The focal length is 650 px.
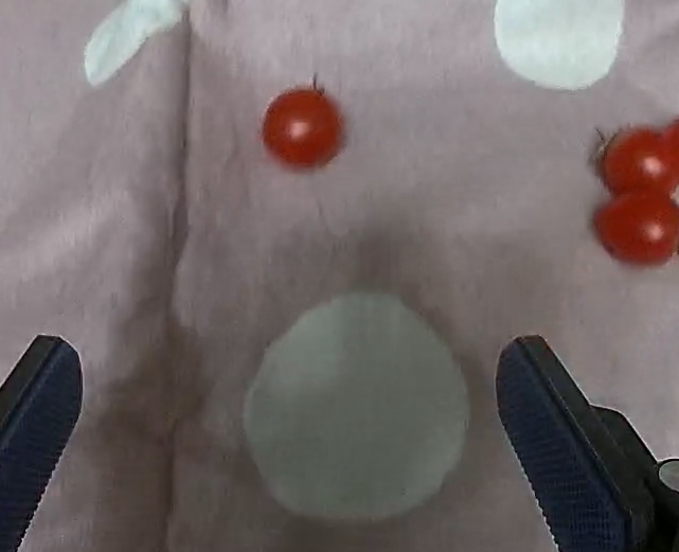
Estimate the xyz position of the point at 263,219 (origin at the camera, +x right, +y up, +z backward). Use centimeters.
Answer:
(-2.6, 1.9, -21.8)

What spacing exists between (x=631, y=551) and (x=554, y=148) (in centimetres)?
20.0

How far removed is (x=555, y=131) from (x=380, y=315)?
11.0 cm

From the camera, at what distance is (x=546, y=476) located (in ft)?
0.317

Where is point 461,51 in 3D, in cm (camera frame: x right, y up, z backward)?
(5.2, 9.3, -25.9)

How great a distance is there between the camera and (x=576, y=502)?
85 mm

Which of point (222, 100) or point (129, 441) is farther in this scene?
point (222, 100)

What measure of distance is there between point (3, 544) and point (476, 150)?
0.687ft

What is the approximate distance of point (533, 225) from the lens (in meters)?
0.227

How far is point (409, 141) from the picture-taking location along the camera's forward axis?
0.790ft

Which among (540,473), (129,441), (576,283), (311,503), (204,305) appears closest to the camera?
(540,473)

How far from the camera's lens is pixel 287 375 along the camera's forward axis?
192mm

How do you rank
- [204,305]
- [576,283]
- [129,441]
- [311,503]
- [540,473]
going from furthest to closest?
[576,283]
[204,305]
[311,503]
[129,441]
[540,473]

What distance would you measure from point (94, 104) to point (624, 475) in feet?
0.689

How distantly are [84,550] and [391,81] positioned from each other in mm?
201

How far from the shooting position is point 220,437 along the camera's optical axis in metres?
0.179

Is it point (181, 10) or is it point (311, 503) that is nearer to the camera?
point (311, 503)

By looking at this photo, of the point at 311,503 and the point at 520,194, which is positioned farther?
the point at 520,194

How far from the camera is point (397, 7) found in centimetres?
25.1

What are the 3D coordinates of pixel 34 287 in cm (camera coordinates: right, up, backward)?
(-9.0, -0.6, -18.0)

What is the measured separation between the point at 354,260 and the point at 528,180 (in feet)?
0.248

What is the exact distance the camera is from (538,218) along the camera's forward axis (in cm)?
22.8

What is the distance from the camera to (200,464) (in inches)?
6.85
